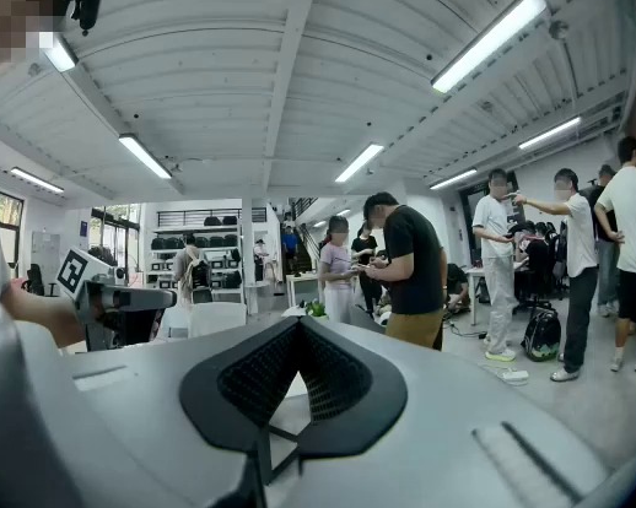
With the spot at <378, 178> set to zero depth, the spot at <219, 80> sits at -10 ft.
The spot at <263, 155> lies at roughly 9 ft from the camera.
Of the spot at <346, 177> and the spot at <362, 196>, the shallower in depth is the spot at <346, 177>.
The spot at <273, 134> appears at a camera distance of 6 ft.
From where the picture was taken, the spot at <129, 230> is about 13 ft away.
